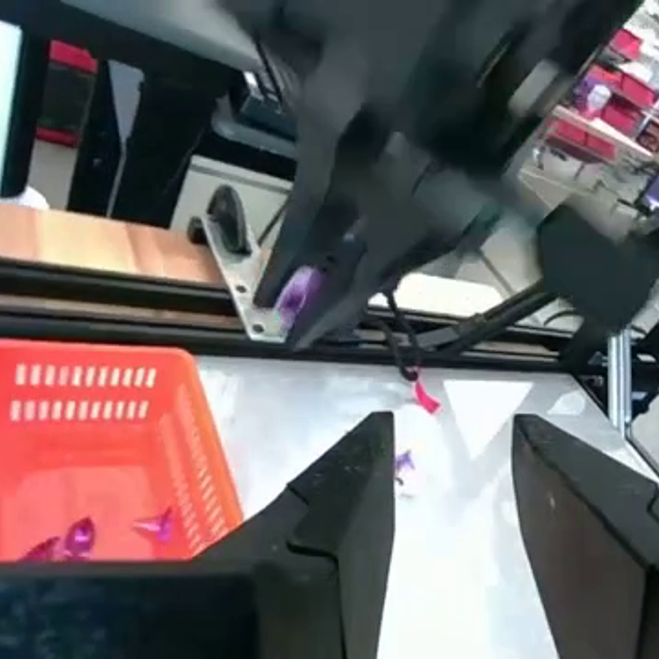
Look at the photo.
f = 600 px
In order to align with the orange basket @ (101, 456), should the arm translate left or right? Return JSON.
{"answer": "left"}
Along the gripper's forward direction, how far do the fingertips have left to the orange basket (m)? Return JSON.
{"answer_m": 0.211}
